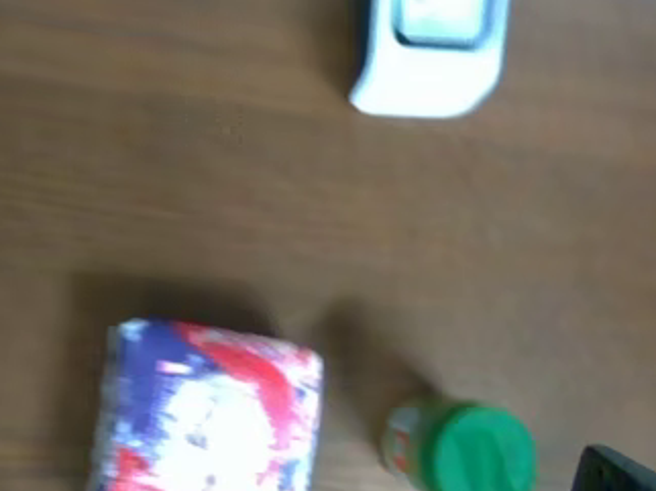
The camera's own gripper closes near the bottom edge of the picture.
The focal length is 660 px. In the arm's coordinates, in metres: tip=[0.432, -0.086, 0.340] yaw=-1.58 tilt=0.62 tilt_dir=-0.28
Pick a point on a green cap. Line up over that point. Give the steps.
Green cap: at (479, 449)
Going straight down, the gripper lands at: (150, 382)
Gap right in the image ≈ 0.191 m
Gap up in the image ≈ -0.037 m
Image right, in the arm's axes = (cos(yaw), sin(yaw)) = (cos(-1.58), sin(-1.58)) = (-0.009, -1.000)
Image up, in the arm's axes = (-sin(yaw), cos(yaw)) = (1.000, -0.009)
Move = gap right × image right + gap up × image up = 0.191 × (-0.009, -1.000) + (-0.037) × (1.000, -0.009) = (-0.039, -0.191) m
New position = tip + move = (0.432, -0.086) + (-0.039, -0.191) = (0.393, -0.277) m
Length of the move = √((-0.039)² + (-0.191)²) = 0.195 m
Lined up before the move (within 0.02 m)? 0.195 ≥ 0.02, so no
